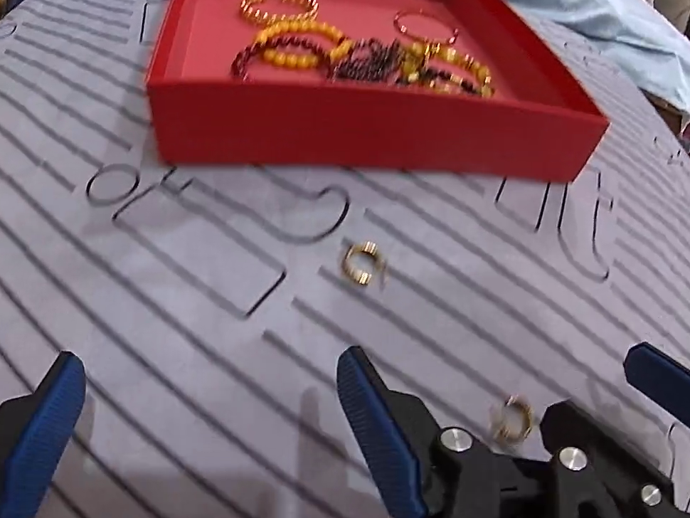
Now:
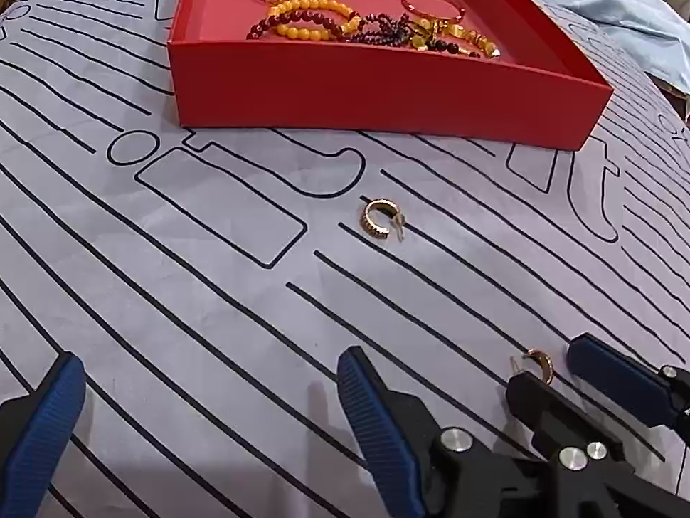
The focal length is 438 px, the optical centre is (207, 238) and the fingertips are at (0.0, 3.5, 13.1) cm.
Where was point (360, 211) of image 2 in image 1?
[342, 255]
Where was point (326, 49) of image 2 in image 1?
[311, 90]
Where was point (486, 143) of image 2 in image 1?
[477, 178]
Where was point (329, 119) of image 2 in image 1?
[315, 156]
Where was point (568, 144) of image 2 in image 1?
[561, 176]
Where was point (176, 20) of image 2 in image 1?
[159, 46]
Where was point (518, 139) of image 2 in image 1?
[510, 173]
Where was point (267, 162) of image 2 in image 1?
[248, 202]
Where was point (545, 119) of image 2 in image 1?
[538, 153]
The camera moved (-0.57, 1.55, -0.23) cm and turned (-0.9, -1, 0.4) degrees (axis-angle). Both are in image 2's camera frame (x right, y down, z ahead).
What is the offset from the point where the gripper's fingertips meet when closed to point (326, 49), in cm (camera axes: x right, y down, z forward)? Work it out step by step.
Match in image 1: (311, 90)
Lens distortion: too large to triangulate
Depth by eye ≈ 16.5 cm
Right of the camera ≈ 4.9 cm
Down from the camera ≈ -7.8 cm
Offset = (right, down, depth) − fingertips = (4.9, -7.8, 16.5) − (0.0, 3.5, 13.1) = (4.9, -11.3, 3.4) cm
Would closing now pinch that exact spot? no
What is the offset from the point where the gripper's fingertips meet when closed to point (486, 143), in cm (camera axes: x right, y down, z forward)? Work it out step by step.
Match in image 1: (477, 178)
Lens distortion: too large to triangulate
Depth by eye ≈ 19.5 cm
Right of the camera ≈ 14.8 cm
Down from the camera ≈ -5.0 cm
Offset = (right, down, depth) − fingertips = (14.8, -5.0, 19.5) − (0.0, 3.5, 13.1) = (14.8, -8.5, 6.4) cm
Would closing now pinch that exact spot? no
